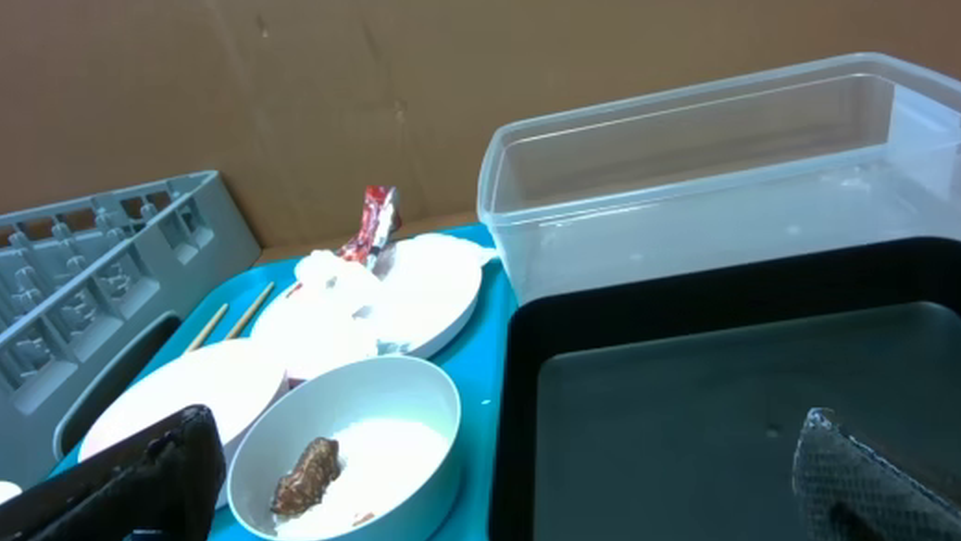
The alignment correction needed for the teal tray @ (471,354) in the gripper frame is 2.6 cm left and 18.5 cm down.
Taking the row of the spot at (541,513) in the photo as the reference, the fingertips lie above it.
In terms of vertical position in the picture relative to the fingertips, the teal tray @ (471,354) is further up.
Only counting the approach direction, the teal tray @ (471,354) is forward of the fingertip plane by 26.6 cm.
